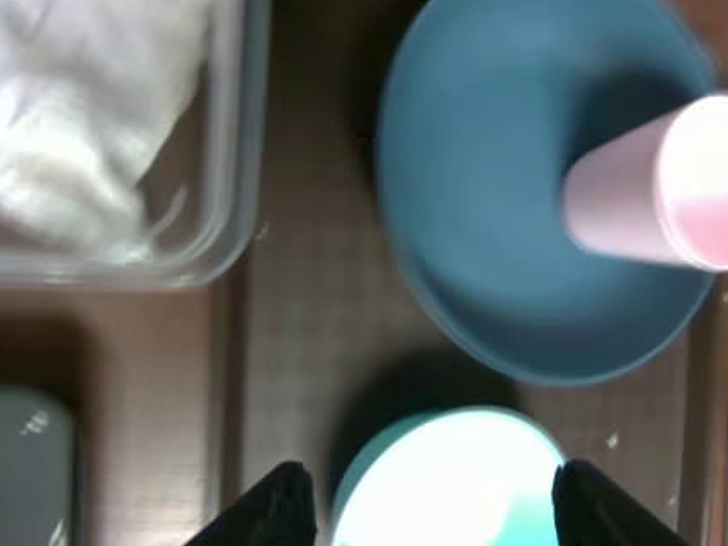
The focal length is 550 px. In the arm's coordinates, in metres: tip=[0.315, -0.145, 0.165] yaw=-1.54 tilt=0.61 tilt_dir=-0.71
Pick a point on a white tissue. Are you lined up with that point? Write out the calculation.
White tissue: pixel (41, 75)
Spot straight below the gripper: (265, 361)
Error right in the picture ~ -0.078 m
Error up in the picture ~ 0.102 m
Picture right, in the arm's axes = (cos(yaw), sin(yaw)) = (cos(-1.54), sin(-1.54)) = (0.031, -1.000)
Picture up, in the arm's axes = (-sin(yaw), cos(yaw)) = (1.000, 0.031)
Move = error right * picture right + error up * picture up = -0.078 * (0.031, -1.000) + 0.102 * (1.000, 0.031) = (0.100, 0.081) m
Target = tip + move = (0.315, -0.145) + (0.100, 0.081) = (0.415, -0.064) m
Length of the move = sqrt(0.100**2 + 0.081**2) = 0.129 m
Lined up (within 0.02 m)? 0.129 >= 0.02, so no
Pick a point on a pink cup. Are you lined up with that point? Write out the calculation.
Pink cup: pixel (672, 193)
Spot straight below the gripper: (265, 361)
Error right in the picture ~ 0.160 m
Error up in the picture ~ 0.078 m
Picture right, in the arm's axes = (cos(yaw), sin(yaw)) = (cos(-1.54), sin(-1.54)) = (0.031, -1.000)
Picture up, in the arm's axes = (-sin(yaw), cos(yaw)) = (1.000, 0.031)
Move = error right * picture right + error up * picture up = 0.160 * (0.031, -1.000) + 0.078 * (1.000, 0.031) = (0.083, -0.158) m
Target = tip + move = (0.315, -0.145) + (0.083, -0.158) = (0.398, -0.303) m
Length of the move = sqrt(0.083**2 + (-0.158)**2) = 0.178 m
Lined up (within 0.02 m)? 0.178 >= 0.02, so no
